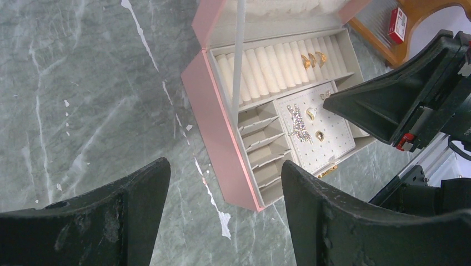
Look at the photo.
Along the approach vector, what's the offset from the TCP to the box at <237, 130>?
Approx. 6.8 cm.
